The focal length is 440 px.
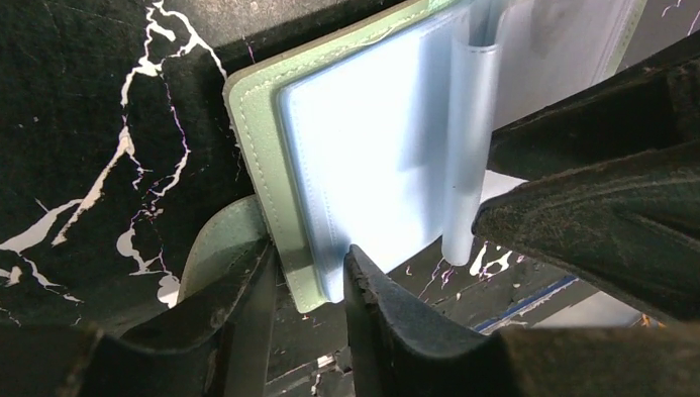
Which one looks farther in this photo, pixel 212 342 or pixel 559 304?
pixel 559 304

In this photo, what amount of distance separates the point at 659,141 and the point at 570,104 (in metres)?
0.028

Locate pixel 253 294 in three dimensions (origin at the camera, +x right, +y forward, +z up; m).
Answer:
(-0.021, 0.093, -0.021)

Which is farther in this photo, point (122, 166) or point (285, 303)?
point (285, 303)

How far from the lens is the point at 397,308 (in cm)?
8.5

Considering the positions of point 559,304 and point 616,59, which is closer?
point 616,59

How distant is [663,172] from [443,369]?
3.26 inches

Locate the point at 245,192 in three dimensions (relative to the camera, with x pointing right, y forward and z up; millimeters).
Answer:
(-31, 128, 2)

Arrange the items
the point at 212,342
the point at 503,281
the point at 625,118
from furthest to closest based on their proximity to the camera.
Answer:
the point at 503,281 → the point at 625,118 → the point at 212,342

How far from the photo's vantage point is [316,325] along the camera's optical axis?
201 mm

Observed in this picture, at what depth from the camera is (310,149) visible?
4.60 inches

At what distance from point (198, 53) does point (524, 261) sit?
259 mm

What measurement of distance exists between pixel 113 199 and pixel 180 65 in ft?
0.127

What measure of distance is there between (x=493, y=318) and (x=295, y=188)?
0.265 meters

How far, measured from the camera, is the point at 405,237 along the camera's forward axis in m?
0.170

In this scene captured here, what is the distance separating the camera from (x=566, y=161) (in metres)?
0.151

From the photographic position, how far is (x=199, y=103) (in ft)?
0.336

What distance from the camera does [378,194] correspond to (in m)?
0.145

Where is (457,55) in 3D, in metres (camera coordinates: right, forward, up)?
(0.030, 0.128, 0.041)

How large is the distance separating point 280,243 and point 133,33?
7.2 cm

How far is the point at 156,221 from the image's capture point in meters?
0.116

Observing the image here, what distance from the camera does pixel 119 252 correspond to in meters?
0.116

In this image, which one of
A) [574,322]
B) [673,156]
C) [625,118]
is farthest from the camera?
[574,322]
